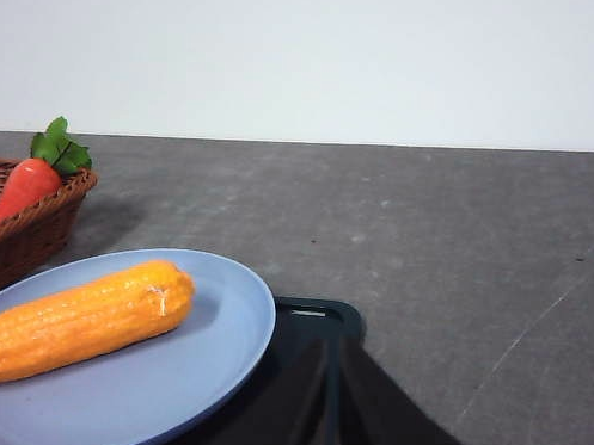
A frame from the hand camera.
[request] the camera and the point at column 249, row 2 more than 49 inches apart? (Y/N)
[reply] N
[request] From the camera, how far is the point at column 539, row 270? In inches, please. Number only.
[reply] 16.7
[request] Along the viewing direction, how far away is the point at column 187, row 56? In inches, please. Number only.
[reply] 29.2
